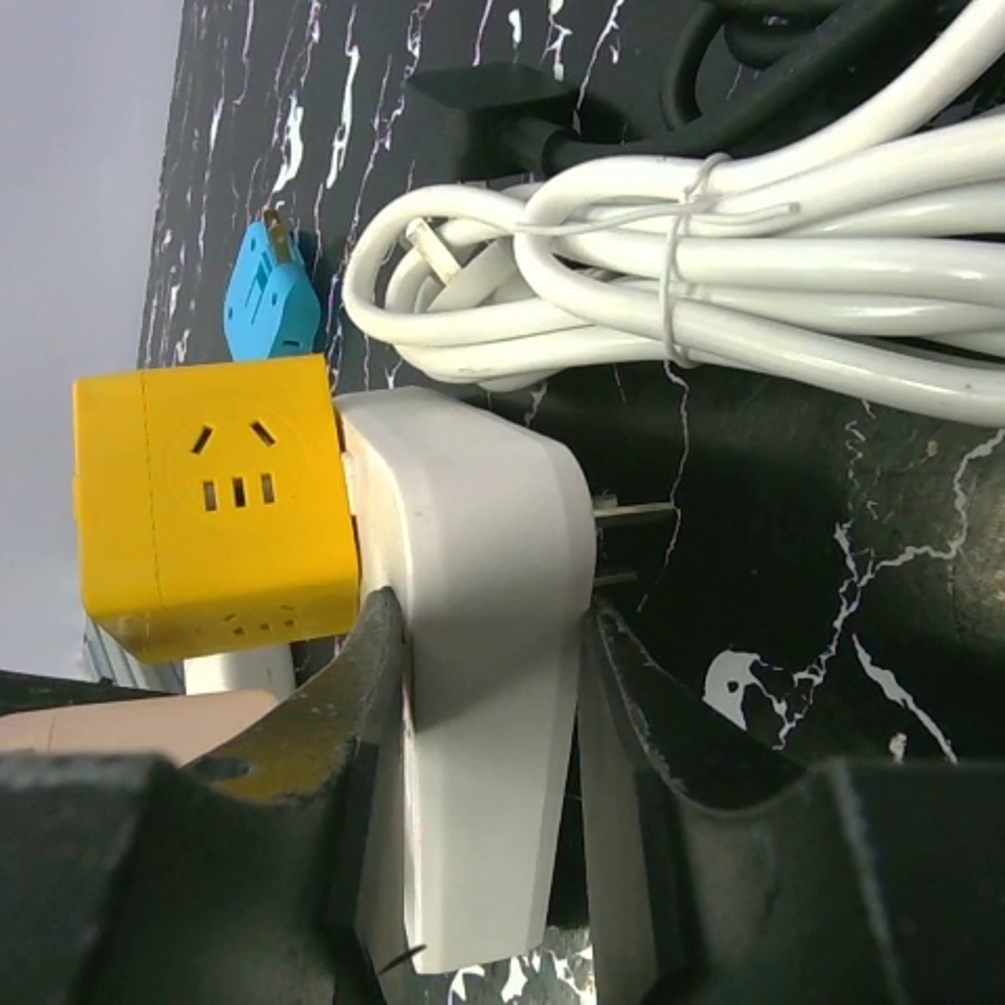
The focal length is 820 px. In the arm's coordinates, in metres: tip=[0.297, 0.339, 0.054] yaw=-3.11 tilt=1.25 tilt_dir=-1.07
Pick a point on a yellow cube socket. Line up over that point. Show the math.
Yellow cube socket: at (208, 490)
Where the gripper would land: (667, 618)
Gap right in the picture: about -0.067 m
Gap up in the picture: about 0.029 m
Picture right, in the arm's axes = (cos(yaw), sin(yaw)) = (cos(-3.11), sin(-3.11)) = (-1.000, -0.032)
Picture up, in the arm's axes = (-sin(yaw), cos(yaw)) = (0.032, -1.000)
Move = gap right * picture right + gap up * picture up = -0.067 * (-1.000, -0.032) + 0.029 * (0.032, -1.000) = (0.068, -0.027) m
Goal = tip + move = (0.297, 0.339) + (0.068, -0.027) = (0.365, 0.312) m
Length of the move = sqrt(0.068^2 + (-0.027)^2) = 0.073 m
Already lined up (within 0.02 m)? 0.073 >= 0.02, so no
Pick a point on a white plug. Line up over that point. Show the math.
White plug: at (470, 503)
Where the gripper would land: (667, 618)
Gap right in the picture: about 0.016 m, after correcting for the viewing angle (in raw pixels, the point is left of the landing spot)
Gap up in the picture: about 0.018 m
Picture right, in the arm's axes = (cos(yaw), sin(yaw)) = (cos(-3.11), sin(-3.11)) = (-1.000, -0.032)
Picture up, in the arm's axes = (-sin(yaw), cos(yaw)) = (0.032, -1.000)
Move = gap right * picture right + gap up * picture up = 0.016 * (-1.000, -0.032) + 0.018 * (0.032, -1.000) = (-0.015, -0.019) m
Goal = tip + move = (0.297, 0.339) + (-0.015, -0.019) = (0.282, 0.320) m
Length of the move = sqrt((-0.015)^2 + (-0.019)^2) = 0.024 m
Already lined up (within 0.02 m)? 0.024 >= 0.02, so no
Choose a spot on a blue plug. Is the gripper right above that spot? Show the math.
Blue plug: at (269, 298)
Where the gripper would land: (667, 618)
Gap right in the picture: about -0.186 m
Gap up in the picture: about 0.129 m
Picture right, in the arm's axes = (cos(yaw), sin(yaw)) = (cos(-3.11), sin(-3.11)) = (-1.000, -0.032)
Picture up, in the arm's axes = (-sin(yaw), cos(yaw)) = (0.032, -1.000)
Move = gap right * picture right + gap up * picture up = -0.186 * (-1.000, -0.032) + 0.129 * (0.032, -1.000) = (0.190, -0.123) m
Goal = tip + move = (0.297, 0.339) + (0.190, -0.123) = (0.487, 0.216) m
Length of the move = sqrt(0.190^2 + (-0.123)^2) = 0.226 m
Lined up (within 0.02 m)? 0.226 >= 0.02, so no
